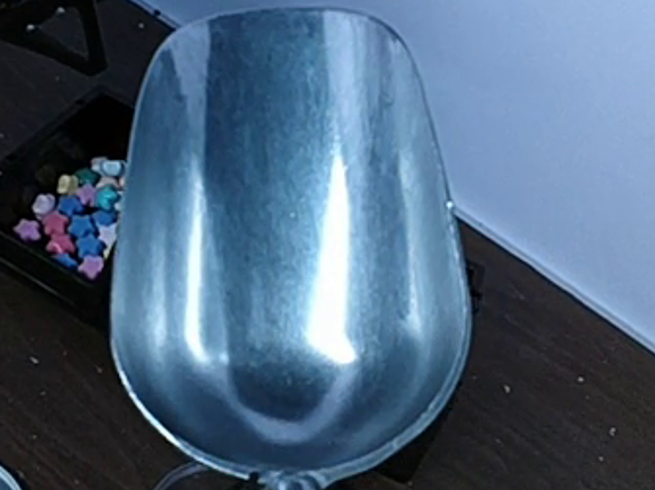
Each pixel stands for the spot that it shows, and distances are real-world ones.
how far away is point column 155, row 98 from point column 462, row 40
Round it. Roughly 54 cm in a straight line.
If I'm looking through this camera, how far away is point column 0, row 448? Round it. Somewhere near 39 cm.
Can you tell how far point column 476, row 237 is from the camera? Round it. I'd say 68 cm.
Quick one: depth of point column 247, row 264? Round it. I'd say 12 cm.
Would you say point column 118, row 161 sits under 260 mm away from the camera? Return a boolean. False
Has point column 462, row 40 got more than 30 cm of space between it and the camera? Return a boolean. True
